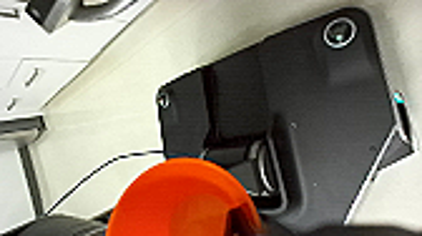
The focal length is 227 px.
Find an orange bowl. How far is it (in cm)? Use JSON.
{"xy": [181, 201], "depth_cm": 17.0}
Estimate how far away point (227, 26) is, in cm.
89.9
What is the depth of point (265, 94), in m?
0.58
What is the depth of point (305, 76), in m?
0.49
